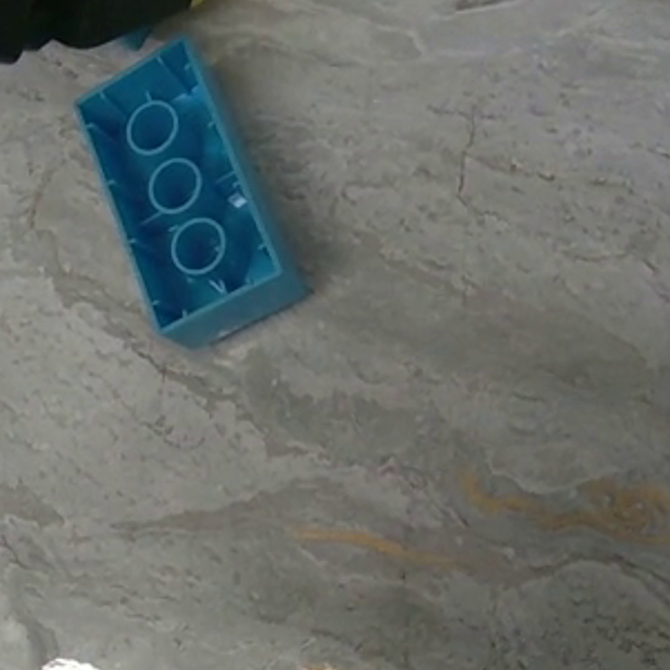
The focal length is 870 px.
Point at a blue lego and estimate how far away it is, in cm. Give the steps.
Pixel: (212, 265)
Opposite edges: (125, 71), (240, 327)
Span in the image = √((240 - 125)² + (327 - 71)²) = 281 px
Physical span ≈ 6.7 cm
Depth = focal length · physical span / span in the image = 870 · 6.7 / 281 = 20.7 cm
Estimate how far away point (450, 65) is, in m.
0.200
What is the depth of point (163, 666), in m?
0.211
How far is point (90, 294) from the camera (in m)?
0.228
